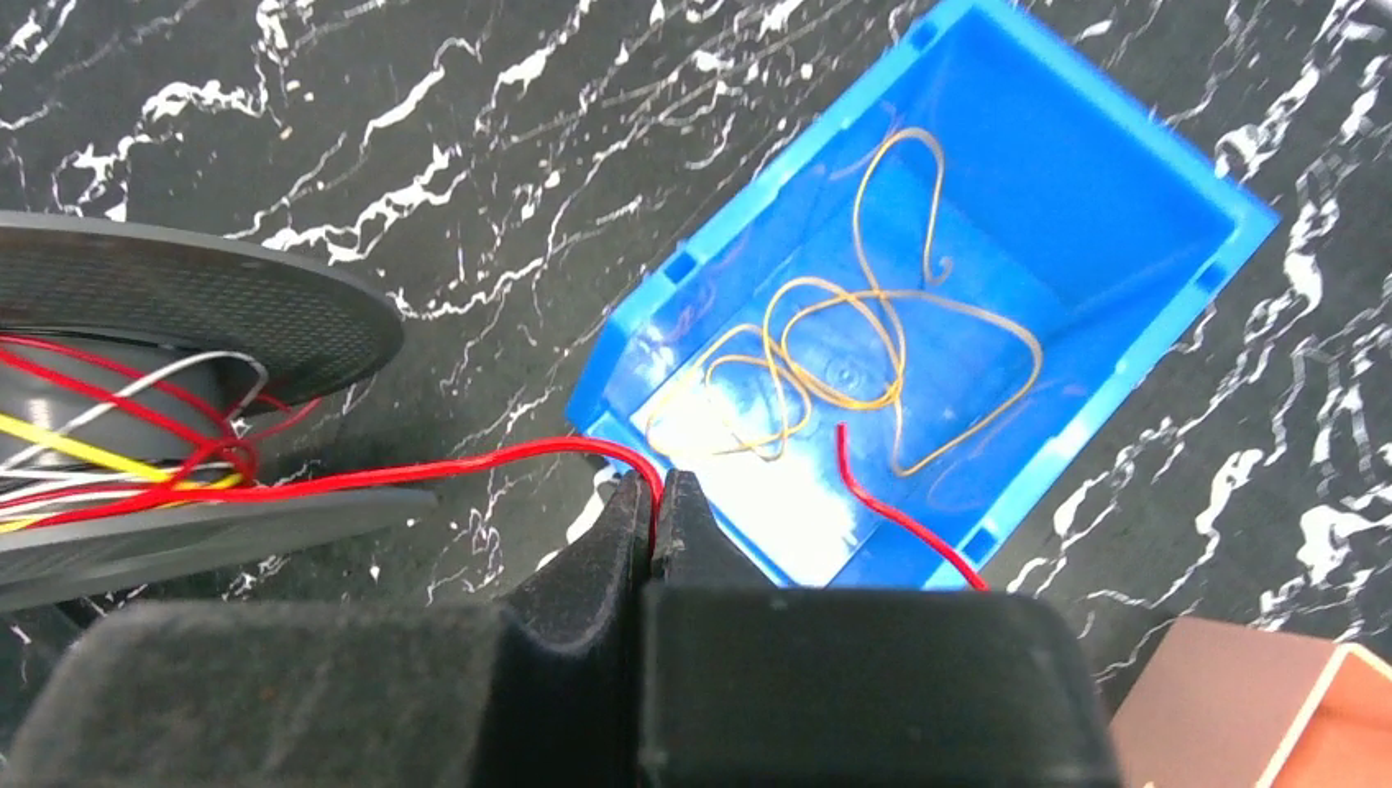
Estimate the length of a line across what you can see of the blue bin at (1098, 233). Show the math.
Actual span ≈ 15.0 cm
Opposite edges: (758, 175), (1077, 451)
Apparent span = √((1077 − 758)² + (451 − 175)²) = 422 px
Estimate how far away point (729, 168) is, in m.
0.383
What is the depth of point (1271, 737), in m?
0.259
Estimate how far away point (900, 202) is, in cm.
37.6
